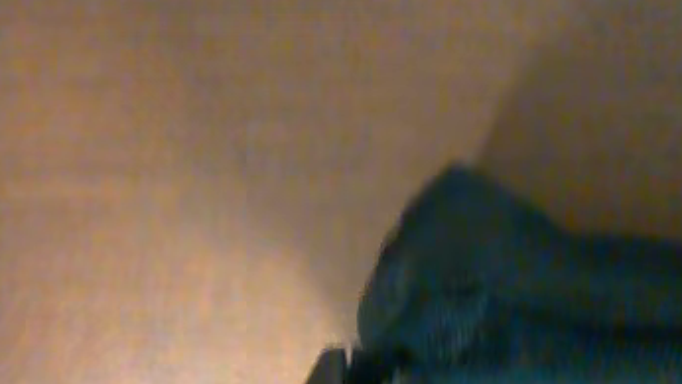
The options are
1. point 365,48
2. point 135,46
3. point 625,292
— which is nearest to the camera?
point 625,292

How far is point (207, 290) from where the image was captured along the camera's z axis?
0.317 meters

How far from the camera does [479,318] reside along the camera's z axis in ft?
0.945

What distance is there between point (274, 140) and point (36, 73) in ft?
0.437

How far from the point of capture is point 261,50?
1.033 feet

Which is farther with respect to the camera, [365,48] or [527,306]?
[365,48]

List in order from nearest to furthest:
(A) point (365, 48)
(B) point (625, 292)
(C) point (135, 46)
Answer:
(B) point (625, 292)
(A) point (365, 48)
(C) point (135, 46)

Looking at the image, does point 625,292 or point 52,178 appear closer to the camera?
point 625,292

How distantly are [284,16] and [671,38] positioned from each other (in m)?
0.182

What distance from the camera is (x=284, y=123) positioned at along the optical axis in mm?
312

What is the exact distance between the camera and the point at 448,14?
0.979ft

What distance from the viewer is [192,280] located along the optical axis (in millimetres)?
319

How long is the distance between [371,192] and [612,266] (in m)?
0.113

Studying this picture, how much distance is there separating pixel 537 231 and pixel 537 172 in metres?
0.027

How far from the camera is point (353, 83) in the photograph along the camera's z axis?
30.6 centimetres

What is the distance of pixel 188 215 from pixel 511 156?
158 millimetres

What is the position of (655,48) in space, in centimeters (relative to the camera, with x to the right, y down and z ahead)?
(14.4, -6.6, 28.1)

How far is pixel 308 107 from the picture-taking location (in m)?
0.310

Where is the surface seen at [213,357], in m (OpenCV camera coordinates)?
(-0.061, 0.079, 0.316)

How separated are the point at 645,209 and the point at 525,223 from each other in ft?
0.177

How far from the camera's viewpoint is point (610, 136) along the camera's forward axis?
0.933ft

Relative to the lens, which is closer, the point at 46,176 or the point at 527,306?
the point at 527,306

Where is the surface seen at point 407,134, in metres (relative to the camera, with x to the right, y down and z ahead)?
(0.031, -0.027, 0.301)
